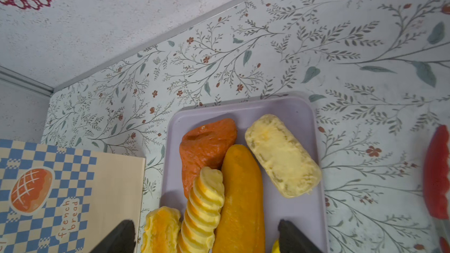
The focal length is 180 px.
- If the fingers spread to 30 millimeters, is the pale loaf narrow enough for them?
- no
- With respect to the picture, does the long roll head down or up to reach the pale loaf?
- up
